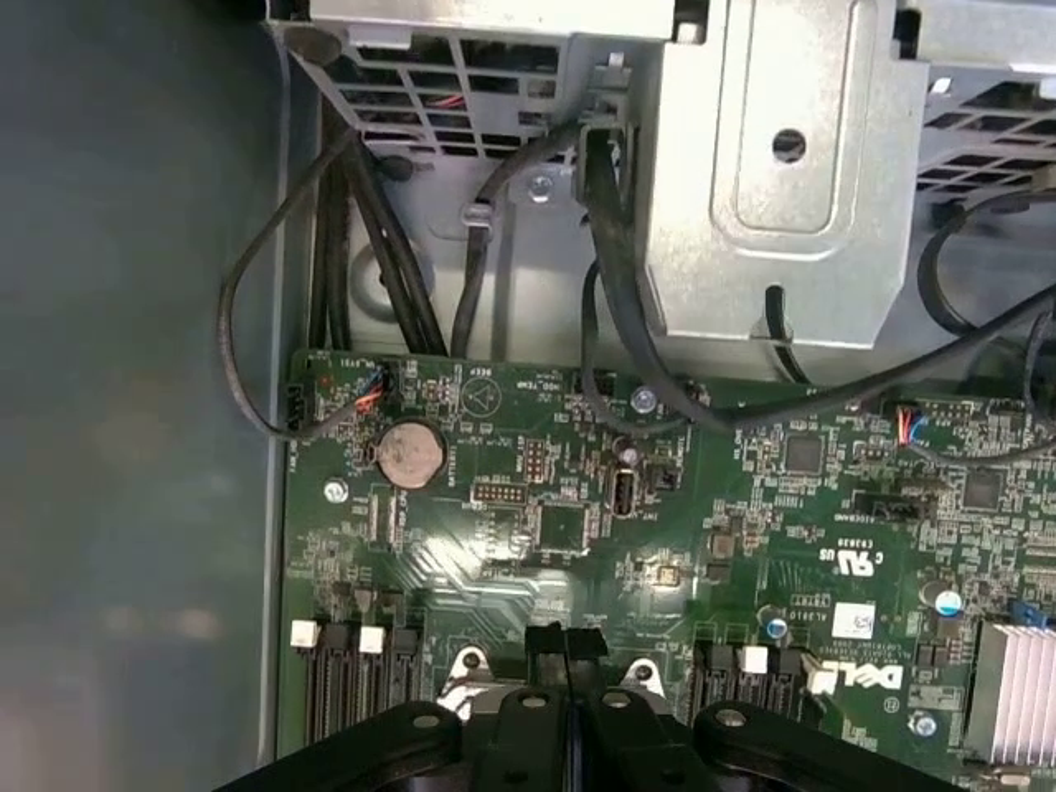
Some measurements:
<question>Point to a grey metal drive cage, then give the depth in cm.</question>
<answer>column 774, row 182, 11.9 cm</answer>
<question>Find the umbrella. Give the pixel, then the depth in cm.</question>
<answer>umbrella not visible</answer>
